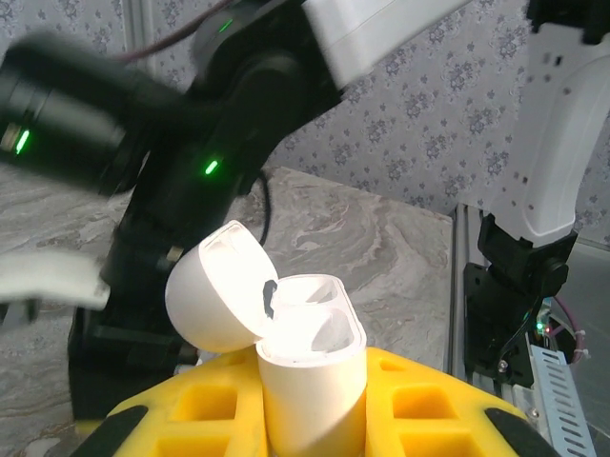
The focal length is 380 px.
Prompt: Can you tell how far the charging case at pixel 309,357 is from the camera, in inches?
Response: 2.6 in

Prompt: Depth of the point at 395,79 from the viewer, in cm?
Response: 67.8 cm

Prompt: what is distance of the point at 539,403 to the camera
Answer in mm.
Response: 380 mm

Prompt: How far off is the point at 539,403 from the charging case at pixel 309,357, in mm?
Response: 424 mm

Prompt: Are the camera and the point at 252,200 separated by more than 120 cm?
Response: no

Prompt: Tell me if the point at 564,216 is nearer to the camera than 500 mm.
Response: yes

